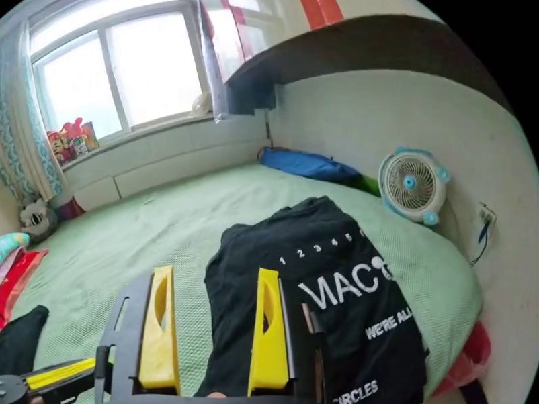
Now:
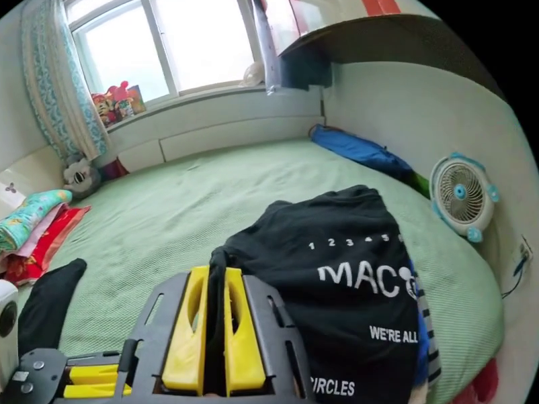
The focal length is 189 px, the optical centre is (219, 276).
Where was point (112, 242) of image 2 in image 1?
[73, 285]
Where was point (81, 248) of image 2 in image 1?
[42, 294]
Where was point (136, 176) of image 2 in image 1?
[92, 215]
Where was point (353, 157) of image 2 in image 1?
[302, 172]
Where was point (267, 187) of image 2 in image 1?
[222, 213]
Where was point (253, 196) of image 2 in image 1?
[210, 224]
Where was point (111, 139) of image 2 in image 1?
[66, 178]
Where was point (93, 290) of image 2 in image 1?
[58, 339]
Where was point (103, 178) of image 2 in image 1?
[59, 219]
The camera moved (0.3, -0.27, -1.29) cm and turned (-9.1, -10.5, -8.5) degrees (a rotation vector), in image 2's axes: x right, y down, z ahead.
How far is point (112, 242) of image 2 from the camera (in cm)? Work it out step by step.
Same point in image 1: (73, 285)
Lens distortion: too large to triangulate
Estimated depth ~ 61.5 cm
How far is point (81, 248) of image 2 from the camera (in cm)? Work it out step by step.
Same point in image 1: (42, 294)
Lens distortion: too large to triangulate
Estimated depth ~ 66.8 cm
